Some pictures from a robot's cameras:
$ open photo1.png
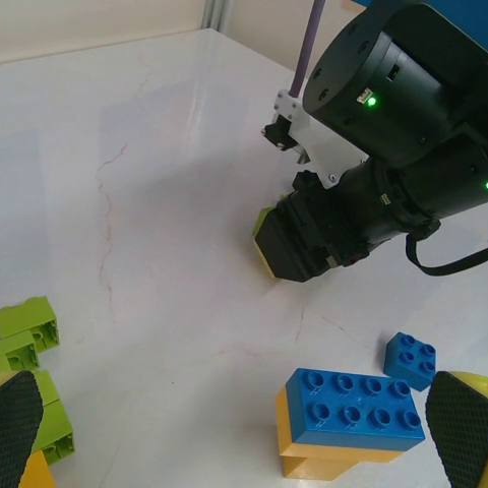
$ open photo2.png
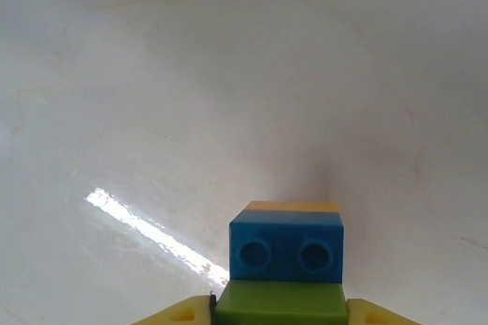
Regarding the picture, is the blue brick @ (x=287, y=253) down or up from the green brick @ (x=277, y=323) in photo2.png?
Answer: up
